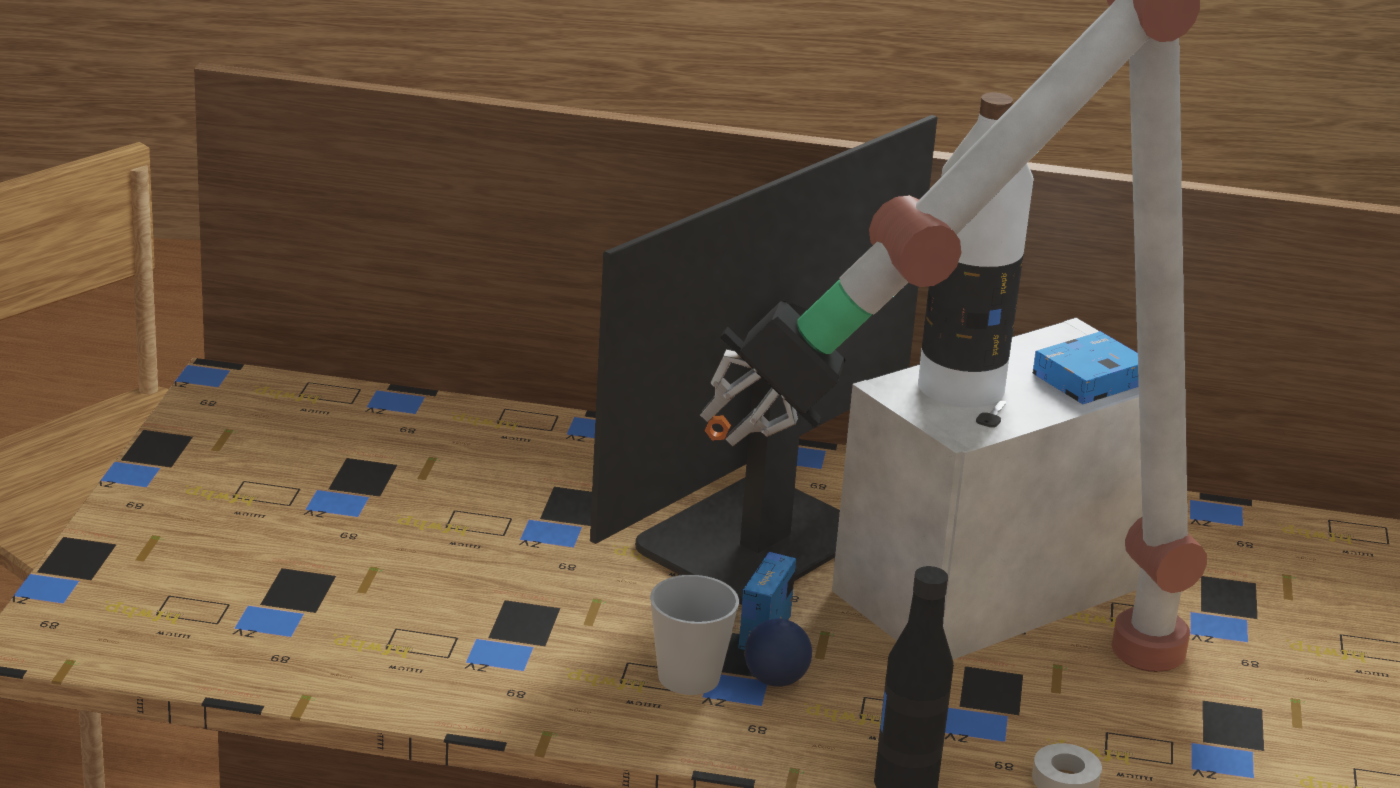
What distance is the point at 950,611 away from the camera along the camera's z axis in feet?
8.335

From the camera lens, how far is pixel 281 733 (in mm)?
2433

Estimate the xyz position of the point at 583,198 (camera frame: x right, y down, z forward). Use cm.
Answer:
(-13.4, -22.5, 294.0)

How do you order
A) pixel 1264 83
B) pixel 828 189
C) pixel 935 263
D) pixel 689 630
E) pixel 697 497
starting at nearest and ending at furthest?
pixel 935 263, pixel 689 630, pixel 828 189, pixel 697 497, pixel 1264 83

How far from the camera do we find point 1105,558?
265.7cm

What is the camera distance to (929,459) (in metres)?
2.484

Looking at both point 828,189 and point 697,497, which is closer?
point 828,189

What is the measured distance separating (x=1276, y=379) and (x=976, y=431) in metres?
0.568

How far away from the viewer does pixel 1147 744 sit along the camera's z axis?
8.098 ft

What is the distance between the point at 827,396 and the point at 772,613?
0.308 m

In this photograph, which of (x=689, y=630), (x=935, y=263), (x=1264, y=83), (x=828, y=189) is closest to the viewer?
(x=935, y=263)

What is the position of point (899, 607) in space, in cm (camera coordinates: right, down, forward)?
(20.2, 21.6, 258.3)

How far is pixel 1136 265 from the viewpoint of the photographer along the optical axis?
2.370m

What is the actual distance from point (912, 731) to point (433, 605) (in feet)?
1.809

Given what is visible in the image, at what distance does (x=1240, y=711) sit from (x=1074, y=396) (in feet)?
1.155

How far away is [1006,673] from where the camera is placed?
8.401 feet

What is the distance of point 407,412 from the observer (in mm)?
2957

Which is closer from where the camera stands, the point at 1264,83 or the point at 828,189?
the point at 828,189

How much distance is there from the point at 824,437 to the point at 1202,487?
0.446 meters

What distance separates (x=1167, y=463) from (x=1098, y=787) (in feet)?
1.050

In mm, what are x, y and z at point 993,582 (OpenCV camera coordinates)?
(295, 189, 2562)

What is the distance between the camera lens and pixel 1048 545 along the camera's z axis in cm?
258.9

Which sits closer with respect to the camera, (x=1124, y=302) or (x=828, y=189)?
(x=828, y=189)
